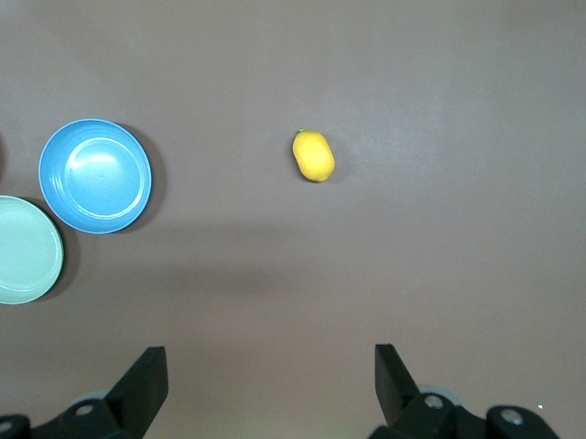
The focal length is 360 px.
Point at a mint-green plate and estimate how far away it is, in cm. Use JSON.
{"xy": [27, 250], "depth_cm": 65.1}
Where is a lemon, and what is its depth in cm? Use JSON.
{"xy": [313, 155], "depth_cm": 56.7}
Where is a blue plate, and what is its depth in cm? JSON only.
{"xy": [96, 176], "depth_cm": 63.0}
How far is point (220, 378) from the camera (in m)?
0.68
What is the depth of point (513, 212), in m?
0.61
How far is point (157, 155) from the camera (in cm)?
62.7
